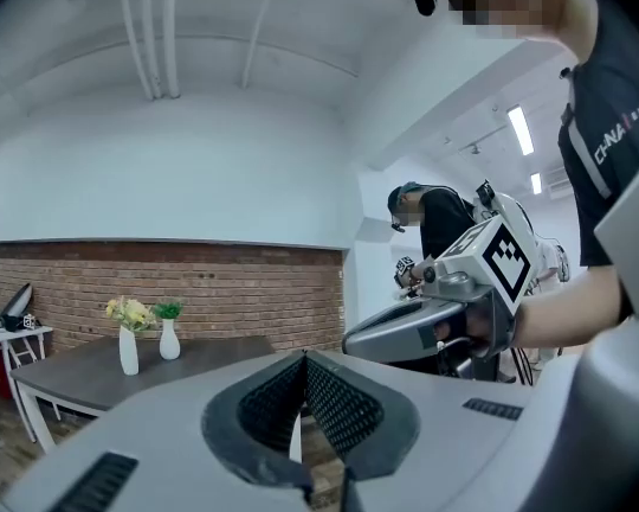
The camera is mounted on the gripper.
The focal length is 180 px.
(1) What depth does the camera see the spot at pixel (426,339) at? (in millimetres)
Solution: 119 mm
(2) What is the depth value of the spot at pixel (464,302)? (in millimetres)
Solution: 123 mm
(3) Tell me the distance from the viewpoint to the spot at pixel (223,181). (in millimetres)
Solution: 1133 mm
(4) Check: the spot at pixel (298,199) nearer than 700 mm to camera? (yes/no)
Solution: no
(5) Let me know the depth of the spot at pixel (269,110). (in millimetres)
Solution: 1424 mm
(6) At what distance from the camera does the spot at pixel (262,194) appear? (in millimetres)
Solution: 1246 mm
